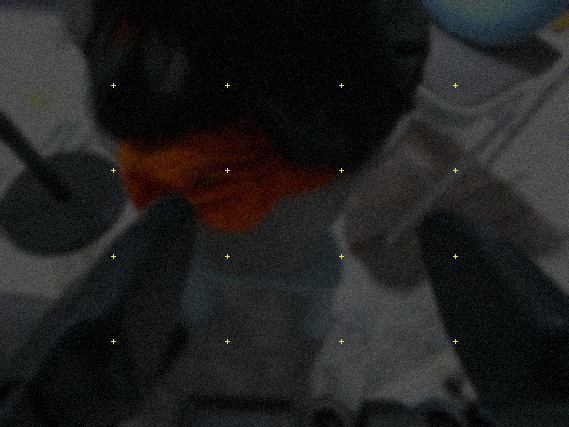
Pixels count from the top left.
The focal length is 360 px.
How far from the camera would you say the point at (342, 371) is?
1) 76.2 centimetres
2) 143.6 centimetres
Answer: 1) 76.2 centimetres
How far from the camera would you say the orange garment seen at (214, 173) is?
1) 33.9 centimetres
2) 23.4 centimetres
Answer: 2) 23.4 centimetres
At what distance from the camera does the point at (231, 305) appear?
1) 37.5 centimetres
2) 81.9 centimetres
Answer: 2) 81.9 centimetres
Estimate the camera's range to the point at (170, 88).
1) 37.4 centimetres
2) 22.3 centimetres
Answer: 2) 22.3 centimetres
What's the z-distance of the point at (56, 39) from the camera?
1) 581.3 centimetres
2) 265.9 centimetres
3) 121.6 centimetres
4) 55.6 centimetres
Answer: 3) 121.6 centimetres
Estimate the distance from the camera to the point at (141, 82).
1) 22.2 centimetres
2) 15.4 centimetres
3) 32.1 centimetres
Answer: 1) 22.2 centimetres
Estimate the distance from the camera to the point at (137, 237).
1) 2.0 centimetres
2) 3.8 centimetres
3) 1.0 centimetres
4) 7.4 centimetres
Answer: 4) 7.4 centimetres
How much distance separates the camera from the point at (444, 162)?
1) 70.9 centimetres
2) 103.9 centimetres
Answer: 2) 103.9 centimetres
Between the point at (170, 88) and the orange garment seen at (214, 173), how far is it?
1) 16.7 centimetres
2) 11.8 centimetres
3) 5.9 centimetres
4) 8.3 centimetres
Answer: 3) 5.9 centimetres
